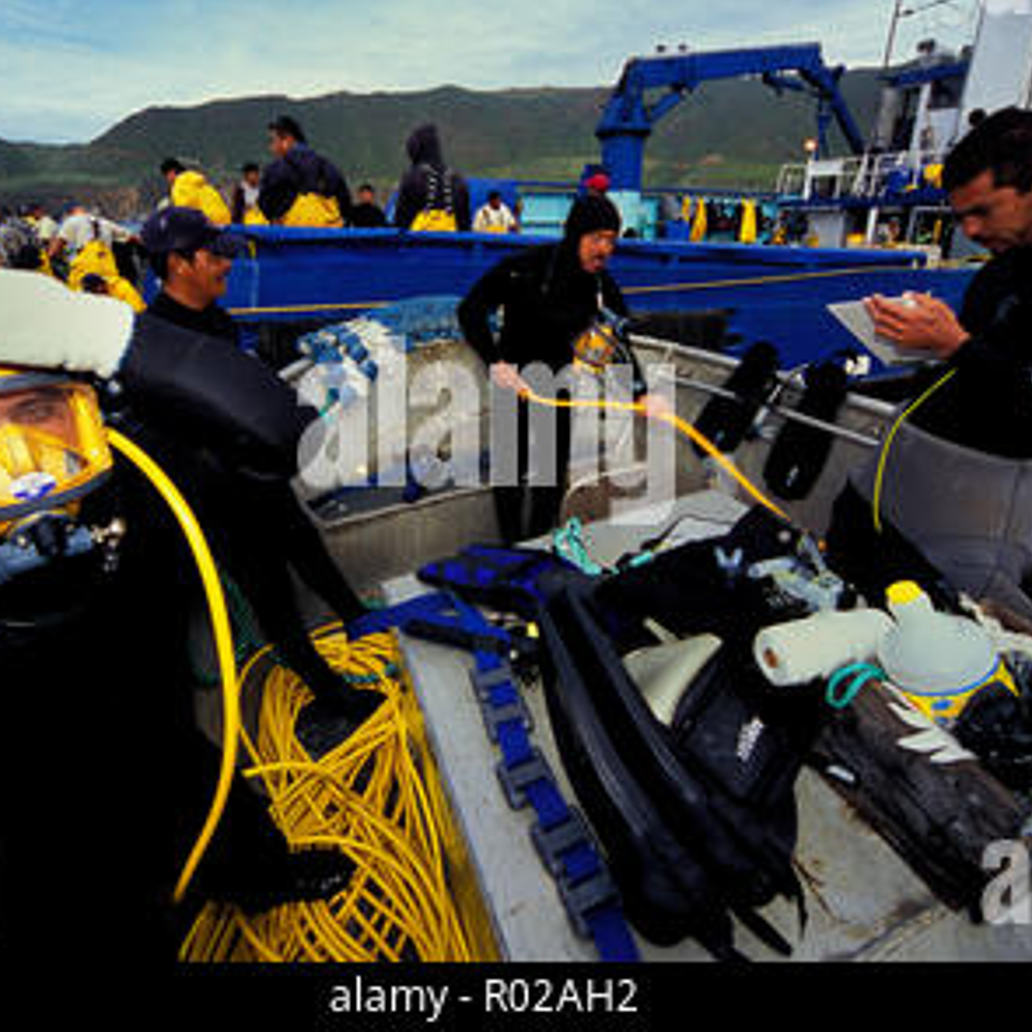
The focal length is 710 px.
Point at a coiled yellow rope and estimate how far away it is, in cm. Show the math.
Pixel: (355, 823)
Edges: (337, 627), (355, 960)
Size in pixels = √((355 − 337)² + (960 − 627)²) = 333 px
Physical size ≈ 43.2 cm
Depth = focal length × physical size ÷ size in pixels = 710 × 43.2 ÷ 333 = 92.1 cm
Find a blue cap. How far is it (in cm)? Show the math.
Pixel: (187, 232)
Edges: (145, 225), (243, 243)
Size in pixels = √((243 − 145)² + (243 − 225)²) = 100 px
Physical size ≈ 19.0 cm
Depth = focal length × physical size ÷ size in pixels = 710 × 19.0 ÷ 100 = 134.9 cm
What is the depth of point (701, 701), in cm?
76.2
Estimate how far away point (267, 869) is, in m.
0.833
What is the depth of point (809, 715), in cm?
75.0
